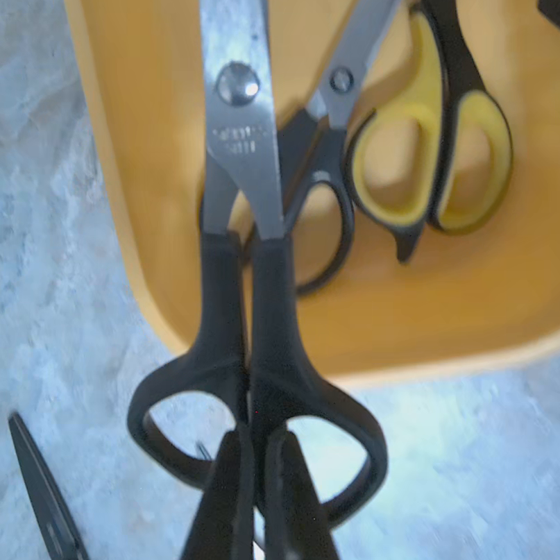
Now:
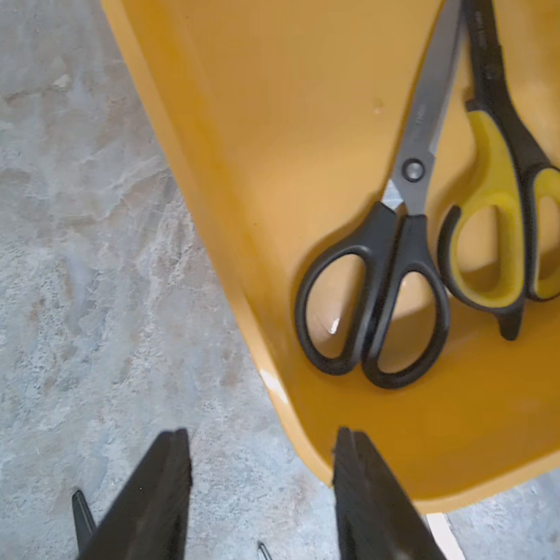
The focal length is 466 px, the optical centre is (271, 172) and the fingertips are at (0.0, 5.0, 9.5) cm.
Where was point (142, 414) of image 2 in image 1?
[72, 334]
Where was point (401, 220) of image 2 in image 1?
[321, 131]
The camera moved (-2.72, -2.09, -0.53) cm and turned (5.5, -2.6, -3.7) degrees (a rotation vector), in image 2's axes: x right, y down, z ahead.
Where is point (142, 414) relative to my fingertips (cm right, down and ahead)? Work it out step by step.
Same point in image 1: (72, 334)
Lens distortion: small
With the camera's turn undone = (72, 334) rotated by (-5.5, 2.6, 3.7) degrees = (78, 369)
Shift in x = 78 - 142 = -64 px
Pixels from centre = 78 - 271 = -193 px
Depth = (focal length * move right - pixels from centre * move ahead) / shift = (466 * (-2.72) - (-193) * (-0.53)) / (-64) = (-1267.52 - 102.29) / (-64) = -1369.81 / (-64) = 21.4 cm
Right of the camera: about -5.9 cm
Down from the camera: about 10.4 cm
Offset = (right, down, depth) - fingertips = (-5.9, 10.4, 21.4) - (0.0, 5.0, 9.5) = (-5.9, 5.4, 11.9) cm
Between the fingers? no
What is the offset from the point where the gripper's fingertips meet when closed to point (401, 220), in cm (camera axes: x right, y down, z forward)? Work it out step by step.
Same point in image 1: (321, 131)
Lens distortion: small
With the camera's turn undone = (321, 131) rotated by (-5.5, 2.6, 3.7) degrees = (343, 180)
Shift in x = 343 - 401 = -58 px
Pixels from centre = 343 - 271 = 72 px
Depth = (focal length * move right - pixels from centre * move ahead) / shift = (466 * (-2.72) - 72 * (-0.53)) / (-58) = (-1267.52 - (-38.16)) / (-58) = -1229.36 / (-58) = 21.2 cm
Right of the camera: about 5.9 cm
Down from the camera: about 2.0 cm
Offset = (right, down, depth) - fingertips = (5.9, 2.0, 21.2) - (0.0, 5.0, 9.5) = (5.9, -3.0, 11.7) cm
Between the fingers? no
